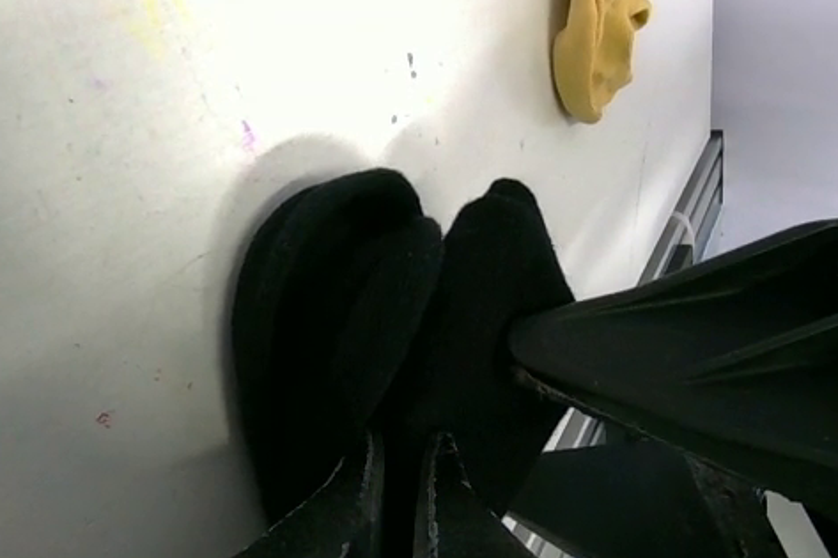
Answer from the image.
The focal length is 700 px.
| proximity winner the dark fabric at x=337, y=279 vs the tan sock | the dark fabric |
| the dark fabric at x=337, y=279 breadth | 1.3 inches |
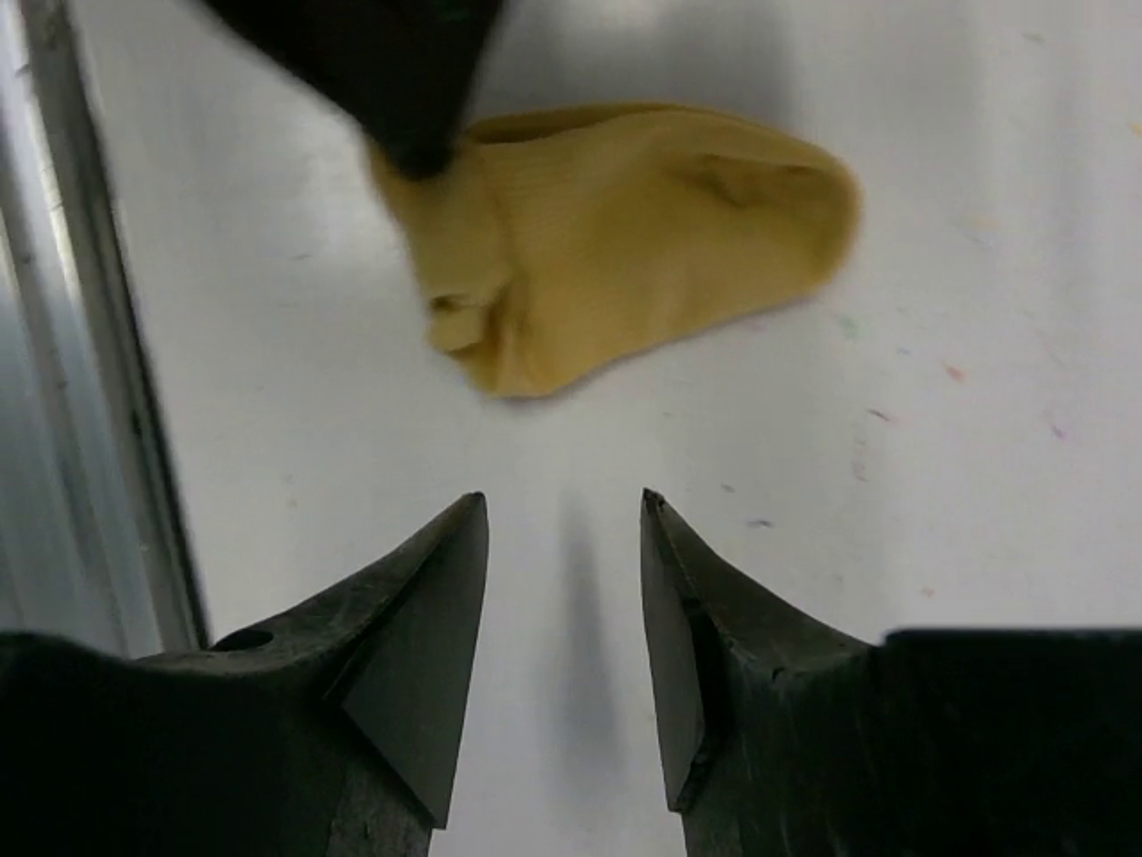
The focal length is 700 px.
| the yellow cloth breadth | 2.7 inches |
